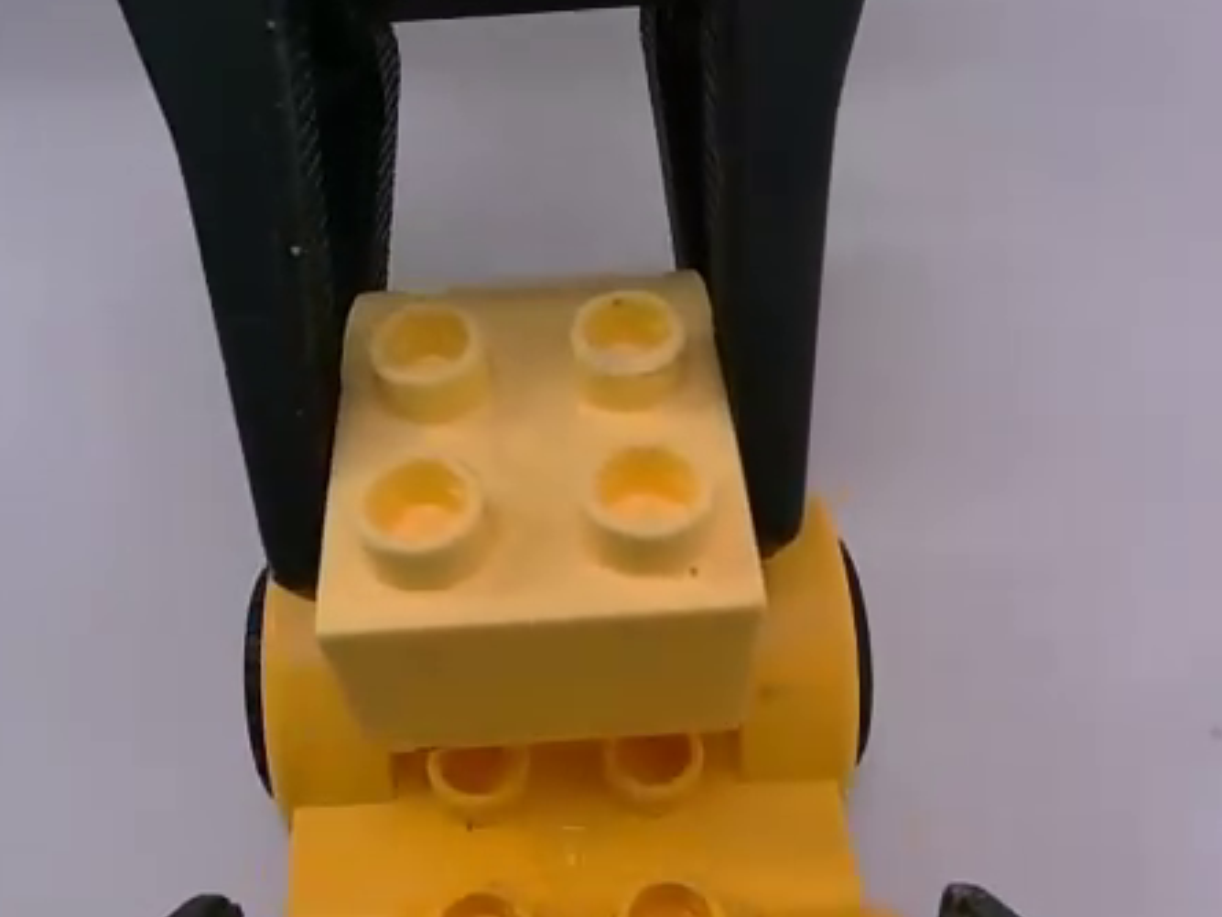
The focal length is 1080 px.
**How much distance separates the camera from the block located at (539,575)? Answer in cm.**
Approximately 8.4 cm.

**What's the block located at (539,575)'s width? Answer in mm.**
Maybe 33 mm.

